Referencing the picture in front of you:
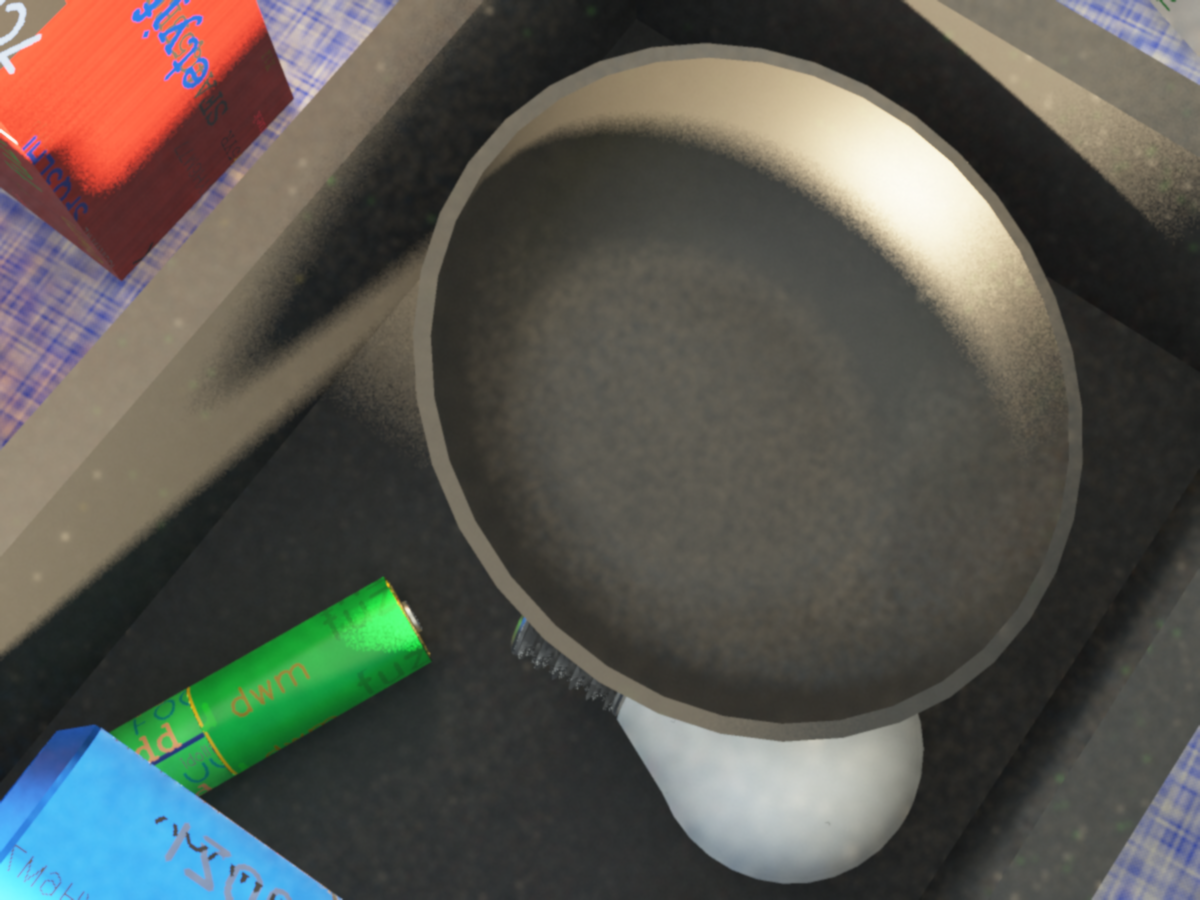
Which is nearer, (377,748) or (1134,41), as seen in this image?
(377,748)

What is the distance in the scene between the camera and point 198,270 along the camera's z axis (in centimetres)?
29.5

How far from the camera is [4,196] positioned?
1.261ft

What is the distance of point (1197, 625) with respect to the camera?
0.892ft

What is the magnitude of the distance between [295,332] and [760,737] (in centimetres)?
13.5

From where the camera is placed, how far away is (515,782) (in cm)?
33.6

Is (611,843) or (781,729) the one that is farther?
(611,843)

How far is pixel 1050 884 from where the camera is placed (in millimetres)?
259

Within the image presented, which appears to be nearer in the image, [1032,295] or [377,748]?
[1032,295]

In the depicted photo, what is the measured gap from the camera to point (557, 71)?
36.9 centimetres

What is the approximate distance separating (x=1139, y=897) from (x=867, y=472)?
0.356ft

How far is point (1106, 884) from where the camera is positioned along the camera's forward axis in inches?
13.03

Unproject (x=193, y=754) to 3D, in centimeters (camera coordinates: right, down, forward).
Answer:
(-8.3, 6.2, 32.0)

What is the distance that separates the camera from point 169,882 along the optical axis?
0.731ft

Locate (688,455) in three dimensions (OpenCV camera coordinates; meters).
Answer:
(0.017, 0.001, 0.306)

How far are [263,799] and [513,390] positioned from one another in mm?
111

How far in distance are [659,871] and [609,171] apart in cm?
14.6

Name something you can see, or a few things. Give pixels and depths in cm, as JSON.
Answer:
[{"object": "bowl", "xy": [748, 392], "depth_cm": 31.4}]
